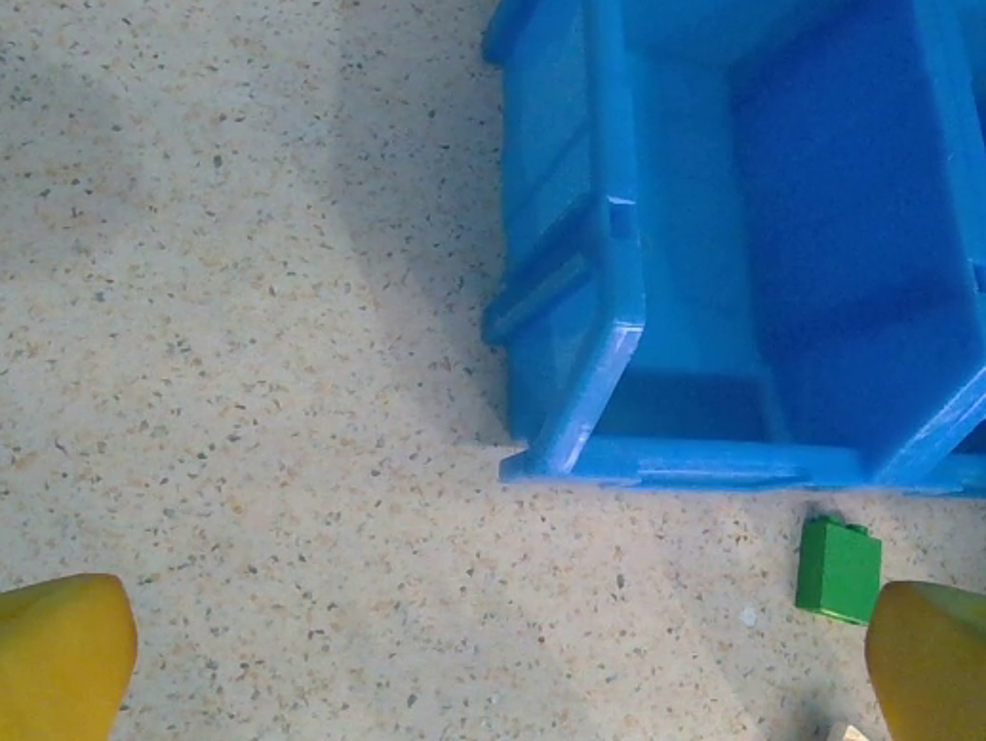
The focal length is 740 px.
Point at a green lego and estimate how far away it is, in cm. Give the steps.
Pixel: (840, 557)
Edges: (835, 618), (844, 523)
Size in the image = sqrt((844 - 835)^2 + (618 - 523)^2) = 95 px
Physical size ≈ 4.1 cm
Distance from the camera = focal length * physical size / size in the image = 740 * 4.1 / 95 = 31.9 cm
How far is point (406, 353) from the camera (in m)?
0.30
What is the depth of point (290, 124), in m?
0.31
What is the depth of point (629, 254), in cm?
20.9
